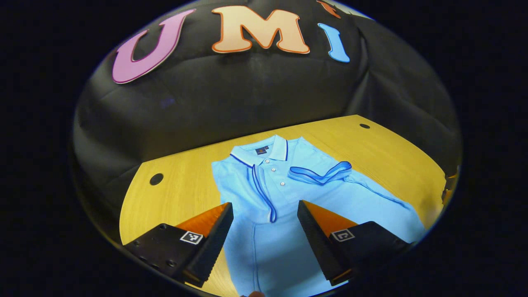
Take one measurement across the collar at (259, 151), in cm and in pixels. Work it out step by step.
True size: about 14.2 cm
Endpoints: (232, 156), (287, 146)
Size in pixels = sqrt((287 - 232)^2 + (156 - 146)^2) = 56 px
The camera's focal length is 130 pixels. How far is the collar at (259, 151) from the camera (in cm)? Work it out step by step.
Depth = focal length * true size / size in pixels = 130 * 14.2 / 56 = 33.0 cm
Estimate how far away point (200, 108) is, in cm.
34.0
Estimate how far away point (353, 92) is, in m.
0.487
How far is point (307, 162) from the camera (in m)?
0.289
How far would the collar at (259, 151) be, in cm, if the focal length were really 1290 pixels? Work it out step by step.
Depth = focal length * true size / size in pixels = 1290 * 14.2 / 56 = 327.1 cm
